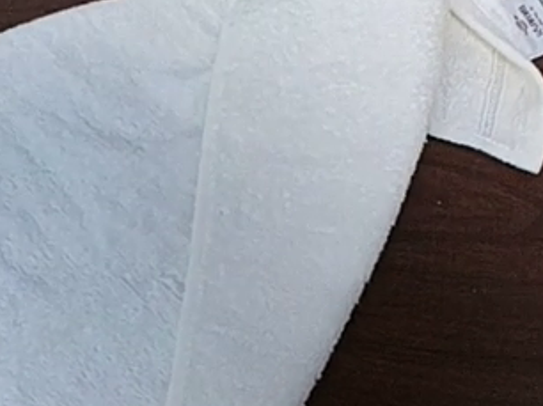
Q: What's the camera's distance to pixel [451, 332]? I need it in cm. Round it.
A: 20
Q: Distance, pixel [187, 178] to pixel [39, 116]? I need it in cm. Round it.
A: 7
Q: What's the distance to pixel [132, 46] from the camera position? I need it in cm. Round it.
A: 24
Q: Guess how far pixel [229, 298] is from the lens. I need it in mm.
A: 203
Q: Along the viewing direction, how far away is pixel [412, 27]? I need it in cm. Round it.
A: 23
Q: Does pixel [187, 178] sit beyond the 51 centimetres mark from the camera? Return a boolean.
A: False
